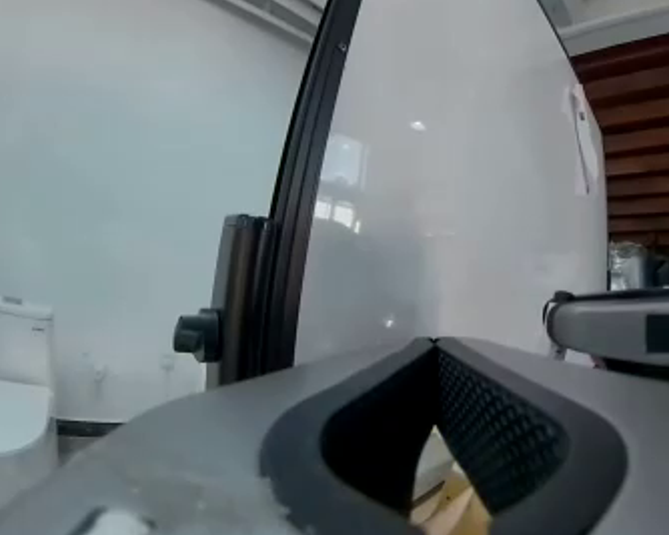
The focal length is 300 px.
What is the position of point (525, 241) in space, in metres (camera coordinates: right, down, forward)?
(0.249, -0.024, 0.348)

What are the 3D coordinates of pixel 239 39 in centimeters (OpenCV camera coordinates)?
(-66.0, -130.9, 151.6)

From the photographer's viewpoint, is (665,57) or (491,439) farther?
(665,57)

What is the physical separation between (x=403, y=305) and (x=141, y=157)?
166.7 cm

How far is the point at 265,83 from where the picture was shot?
1.672m

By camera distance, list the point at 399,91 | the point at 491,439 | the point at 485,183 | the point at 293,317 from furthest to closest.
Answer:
the point at 485,183, the point at 399,91, the point at 293,317, the point at 491,439

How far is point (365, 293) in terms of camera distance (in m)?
0.197

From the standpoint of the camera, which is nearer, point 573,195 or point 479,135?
point 479,135

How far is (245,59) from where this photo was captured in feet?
5.152

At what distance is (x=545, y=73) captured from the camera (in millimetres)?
389

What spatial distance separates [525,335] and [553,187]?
26.5cm

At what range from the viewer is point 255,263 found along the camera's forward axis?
143 mm

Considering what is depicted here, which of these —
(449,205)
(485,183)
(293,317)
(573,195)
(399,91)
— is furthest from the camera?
(573,195)

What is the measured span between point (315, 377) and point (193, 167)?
174.9 centimetres

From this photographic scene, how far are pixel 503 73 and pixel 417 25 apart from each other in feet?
0.595

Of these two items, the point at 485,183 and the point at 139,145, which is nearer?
the point at 485,183

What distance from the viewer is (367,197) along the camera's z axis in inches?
7.42

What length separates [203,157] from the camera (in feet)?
5.208

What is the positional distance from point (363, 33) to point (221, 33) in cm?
188.7

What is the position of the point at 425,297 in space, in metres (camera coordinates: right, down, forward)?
(0.070, 0.025, 0.234)

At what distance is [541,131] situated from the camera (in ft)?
1.233

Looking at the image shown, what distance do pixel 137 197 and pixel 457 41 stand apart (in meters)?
1.653

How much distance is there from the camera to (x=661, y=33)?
699mm
